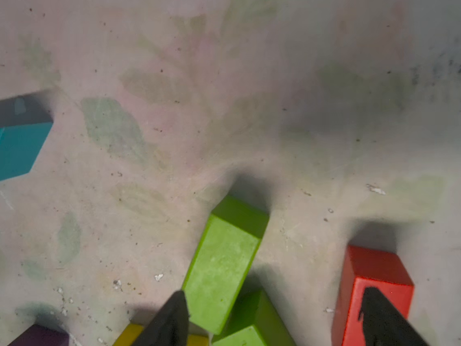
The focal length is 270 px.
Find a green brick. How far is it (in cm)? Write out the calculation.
Location: (231, 239)
Endpoints: (195, 253), (246, 274)
Span in pixels = √((246 − 195)² + (274 − 253)²) = 55 px
Actual span ≈ 2.9 cm
Distance from the camera = focal length × actual span / span in pixels = 270 × 2.9 / 55 = 14.2 cm
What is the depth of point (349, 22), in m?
0.147
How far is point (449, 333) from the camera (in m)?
0.166
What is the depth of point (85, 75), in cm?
16.9
